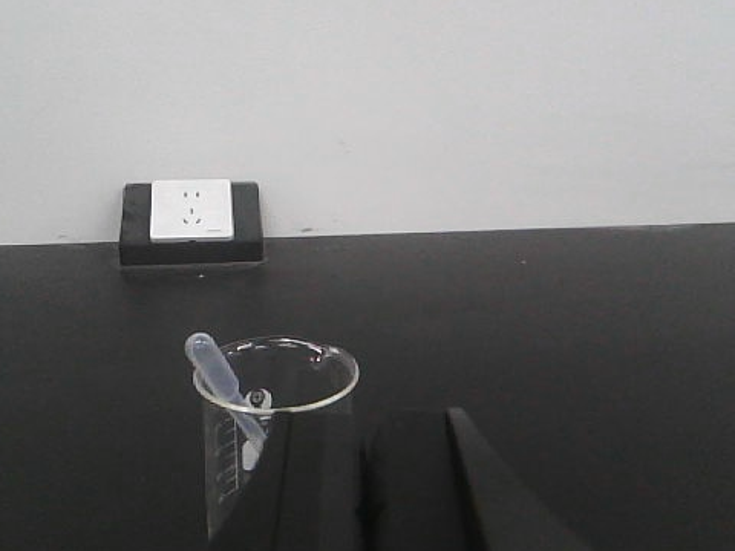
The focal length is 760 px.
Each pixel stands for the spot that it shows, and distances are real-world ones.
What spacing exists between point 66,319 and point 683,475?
499mm

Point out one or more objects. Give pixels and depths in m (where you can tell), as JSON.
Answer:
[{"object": "transparent chemical", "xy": [210, 360]}, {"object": "clear beaker", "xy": [227, 461]}, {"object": "black counter", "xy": [643, 352], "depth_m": 0.610}, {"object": "white wall socket", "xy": [192, 211], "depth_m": 0.818}]

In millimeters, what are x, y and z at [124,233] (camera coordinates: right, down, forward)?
(-254, -44, 794)

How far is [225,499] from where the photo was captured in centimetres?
34.9

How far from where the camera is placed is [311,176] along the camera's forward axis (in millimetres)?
881

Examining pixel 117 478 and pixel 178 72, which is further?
pixel 178 72

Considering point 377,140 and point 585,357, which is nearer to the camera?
point 585,357

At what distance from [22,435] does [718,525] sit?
1.355 ft

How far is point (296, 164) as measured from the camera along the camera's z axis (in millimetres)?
873

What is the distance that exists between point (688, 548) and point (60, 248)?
69.2 cm

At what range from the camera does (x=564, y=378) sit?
0.564 m

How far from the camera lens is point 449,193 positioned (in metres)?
0.918

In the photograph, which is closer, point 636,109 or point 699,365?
point 699,365

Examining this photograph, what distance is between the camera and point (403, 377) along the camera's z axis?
56.2cm

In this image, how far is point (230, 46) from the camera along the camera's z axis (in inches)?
32.08

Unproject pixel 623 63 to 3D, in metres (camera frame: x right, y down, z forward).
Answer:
(0.305, -0.252, 0.898)

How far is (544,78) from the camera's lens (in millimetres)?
888

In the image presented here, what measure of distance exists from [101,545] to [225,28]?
58.2cm
